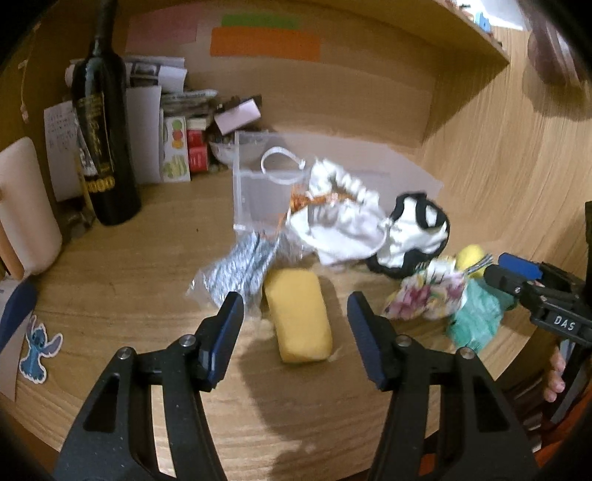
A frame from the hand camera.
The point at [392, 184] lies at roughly 35.0 centimetres from the camera.
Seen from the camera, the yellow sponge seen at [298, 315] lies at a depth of 13.6 centimetres.
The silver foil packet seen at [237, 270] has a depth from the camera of 15.5 centimetres.
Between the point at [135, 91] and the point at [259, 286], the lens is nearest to the point at [259, 286].
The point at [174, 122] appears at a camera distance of 26.2 centimetres.
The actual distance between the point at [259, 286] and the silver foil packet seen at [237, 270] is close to 2.3 centimetres.
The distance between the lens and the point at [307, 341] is 12.4 centimetres.
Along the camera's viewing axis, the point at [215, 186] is 32.2 centimetres out.
